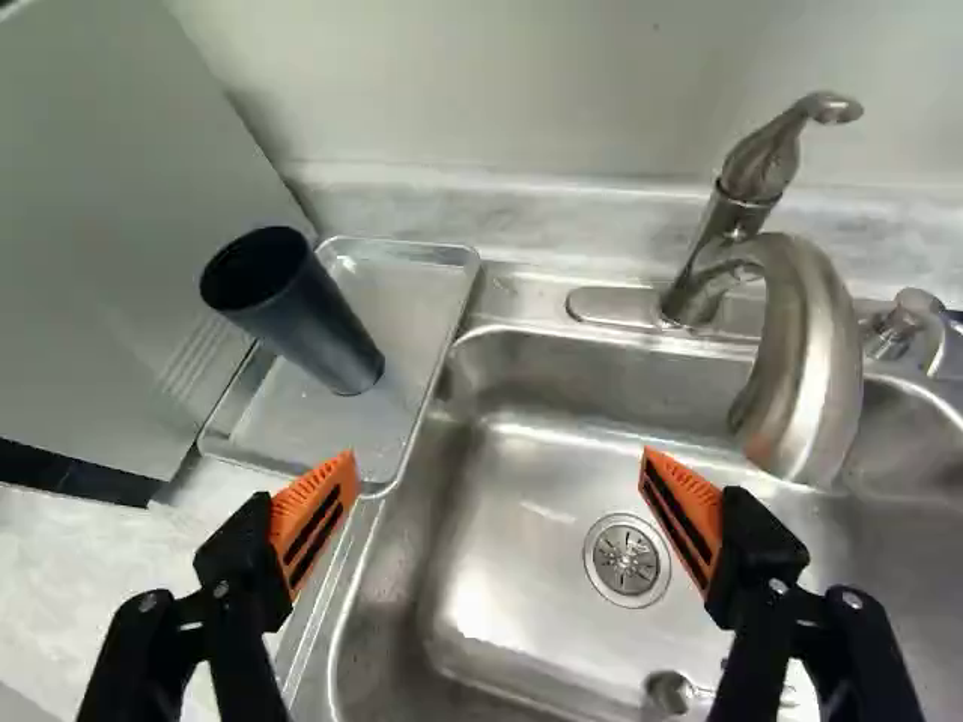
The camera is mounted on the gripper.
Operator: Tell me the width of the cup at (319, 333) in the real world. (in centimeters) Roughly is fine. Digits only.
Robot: 8
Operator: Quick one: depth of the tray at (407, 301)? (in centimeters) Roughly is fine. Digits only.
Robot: 46
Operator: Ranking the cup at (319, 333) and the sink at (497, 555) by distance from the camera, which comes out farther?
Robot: sink
